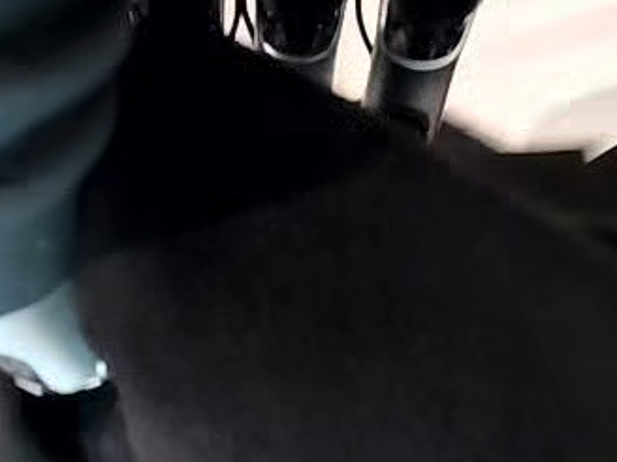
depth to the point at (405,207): 0.080 meters
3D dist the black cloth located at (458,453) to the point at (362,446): 0.012 meters
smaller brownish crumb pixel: No smaller brownish crumb in view
